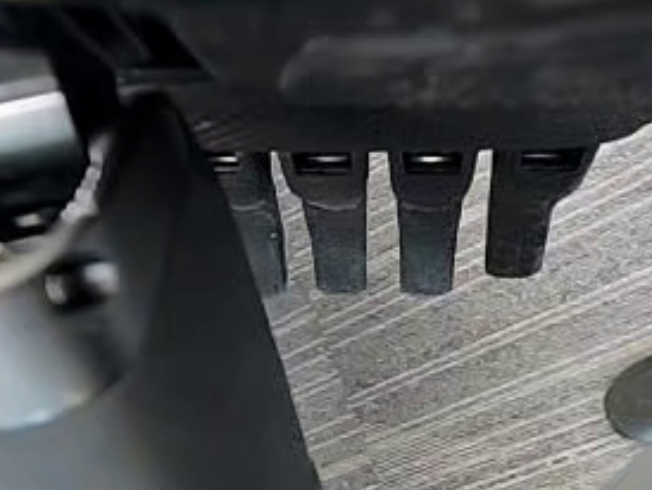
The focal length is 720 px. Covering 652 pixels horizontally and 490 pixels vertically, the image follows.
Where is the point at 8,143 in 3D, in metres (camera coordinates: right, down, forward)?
(-0.023, -0.007, 0.056)

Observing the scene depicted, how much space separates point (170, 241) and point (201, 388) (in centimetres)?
1.1

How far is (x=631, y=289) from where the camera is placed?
59.4 centimetres

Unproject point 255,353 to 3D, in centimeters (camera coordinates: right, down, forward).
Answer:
(-0.6, 1.0, 6.3)

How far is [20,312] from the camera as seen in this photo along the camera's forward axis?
4.3 cm

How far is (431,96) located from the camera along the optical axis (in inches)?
2.89

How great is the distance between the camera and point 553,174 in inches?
5.59

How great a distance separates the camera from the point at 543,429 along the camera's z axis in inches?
24.06

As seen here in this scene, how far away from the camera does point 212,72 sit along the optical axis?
0.071 meters

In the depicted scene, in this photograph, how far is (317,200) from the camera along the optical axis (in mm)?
151

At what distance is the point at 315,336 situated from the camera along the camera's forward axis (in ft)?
2.379

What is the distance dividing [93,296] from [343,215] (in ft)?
0.377

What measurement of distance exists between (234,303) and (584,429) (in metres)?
0.601

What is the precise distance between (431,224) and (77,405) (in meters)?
0.127

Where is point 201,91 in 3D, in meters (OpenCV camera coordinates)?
(-0.013, -0.016, 0.080)

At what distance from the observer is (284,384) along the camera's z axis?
0.070 meters

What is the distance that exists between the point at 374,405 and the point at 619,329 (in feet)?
0.781
